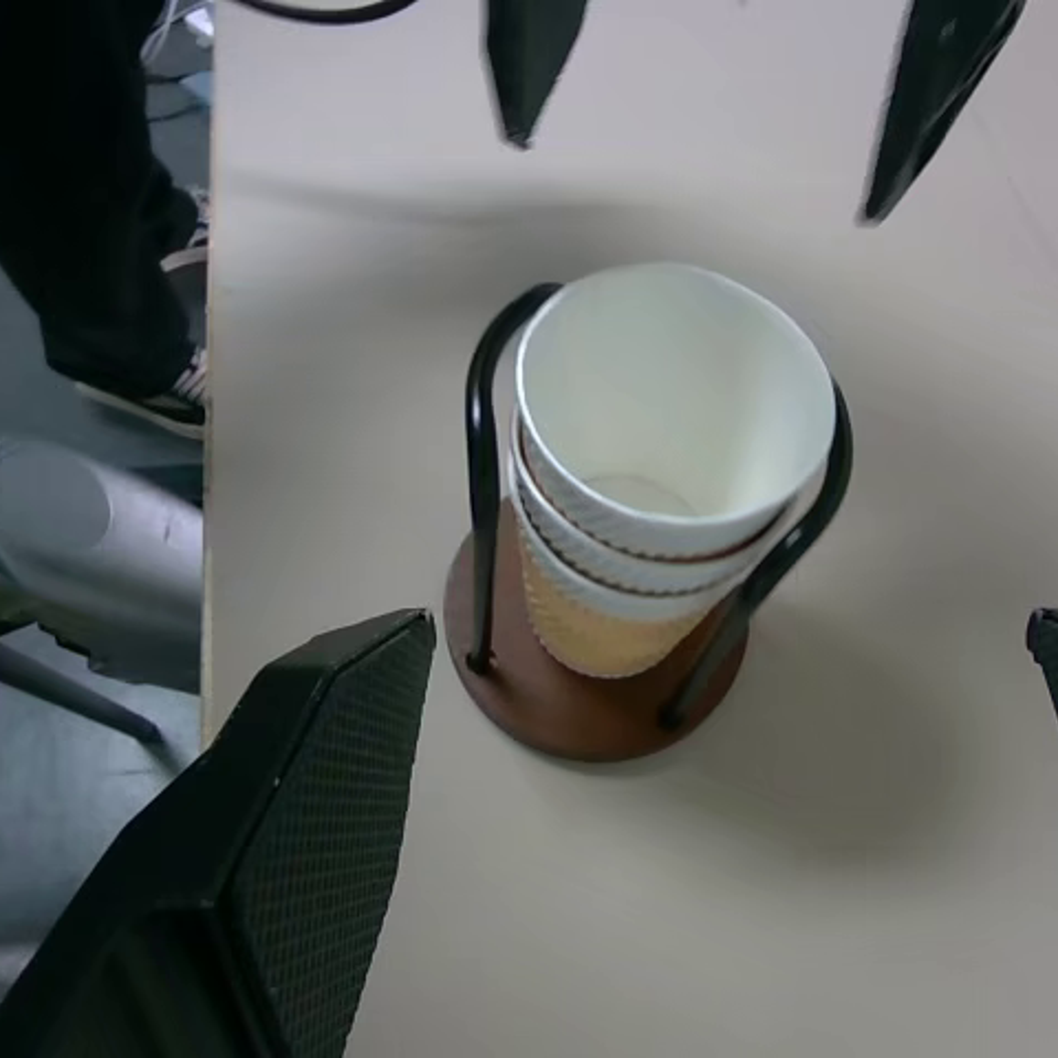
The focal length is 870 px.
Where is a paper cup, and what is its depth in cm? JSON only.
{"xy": [677, 406], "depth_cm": 22.3}
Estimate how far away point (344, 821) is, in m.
0.075
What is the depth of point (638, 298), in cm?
20.0
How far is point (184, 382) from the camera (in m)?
1.069
